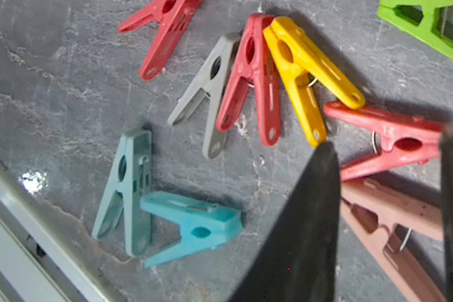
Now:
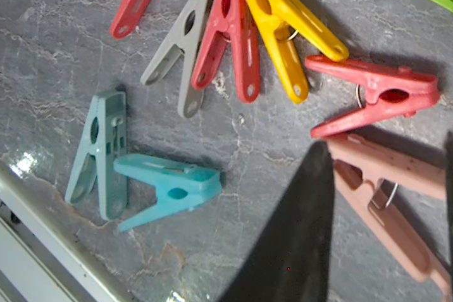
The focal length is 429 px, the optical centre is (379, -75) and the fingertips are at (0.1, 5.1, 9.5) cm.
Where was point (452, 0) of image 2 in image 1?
out of view
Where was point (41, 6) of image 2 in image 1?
[72, 45]
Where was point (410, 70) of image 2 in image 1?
[423, 119]
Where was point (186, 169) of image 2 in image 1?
[209, 208]
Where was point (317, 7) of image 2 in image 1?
[335, 56]
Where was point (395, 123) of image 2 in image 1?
[409, 170]
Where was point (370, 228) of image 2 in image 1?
[385, 271]
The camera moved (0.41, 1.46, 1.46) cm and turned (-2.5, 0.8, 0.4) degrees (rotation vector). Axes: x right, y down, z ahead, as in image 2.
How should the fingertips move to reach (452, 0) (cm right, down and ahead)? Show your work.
Match in image 1: out of view, so can't triangulate
Estimated depth: about 16.2 cm
Right of the camera = (x - centre x) * depth / focal length = (452 - 379) * 16.2 / 429 = 2.8 cm
Down from the camera = (y - centre y) * depth / focal length = (0 - (-75)) * 16.2 / 429 = 2.8 cm
Offset = (right, down, depth) - fingertips = (2.8, 2.8, 16.2) - (0.1, 5.1, 9.5) = (2.7, -2.3, 6.7) cm
Is that point where the fingertips would close? no
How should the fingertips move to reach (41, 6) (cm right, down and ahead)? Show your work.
Match in image 1: (72, 45)
Lens distortion: small
Corrected for the turn = (72, 45) rotated by (2.5, -0.8, -0.4) degrees = (67, 28)
Shift in x = 67 - 41 = 26 px
Pixels from centre = 67 - 379 = -312 px
Depth = (focal length * move right - pixels from centre * move ahead) / shift = (429 * 0.41 - (-312) * 1.46) / 26 = (175.89 - (-455.52)) / 26 = 631.41 / 26 = 24.3 cm
Right of the camera: about -19.3 cm
Down from the camera: about 4.3 cm
Offset = (right, down, depth) - fingertips = (-19.3, 4.3, 24.3) - (0.1, 5.1, 9.5) = (-19.4, -0.8, 14.8) cm
Is that point where the fingertips would close? no
